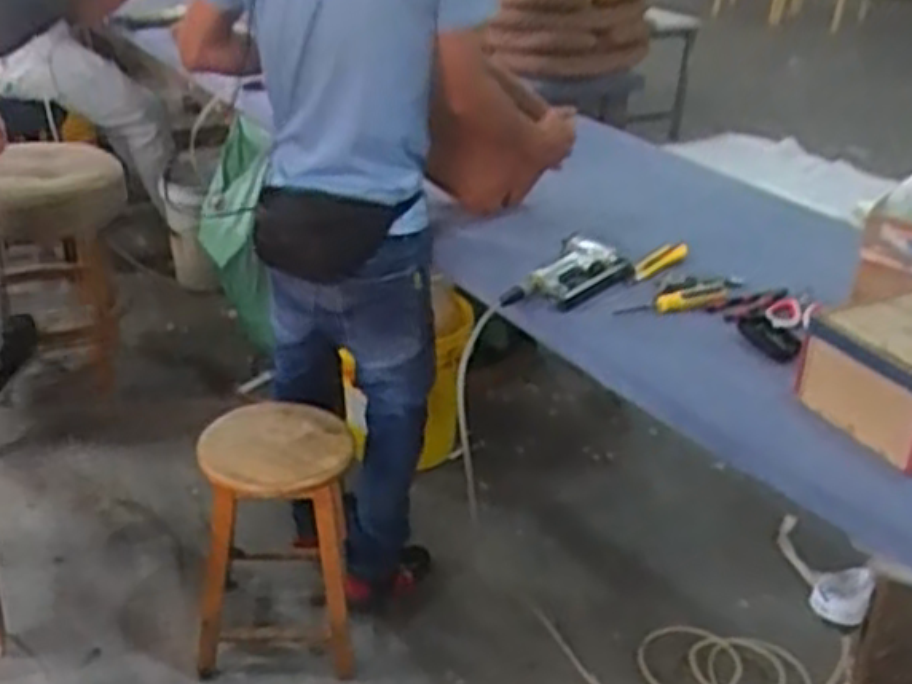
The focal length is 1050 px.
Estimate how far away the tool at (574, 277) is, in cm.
161.7
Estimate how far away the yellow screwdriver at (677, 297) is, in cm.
159.1
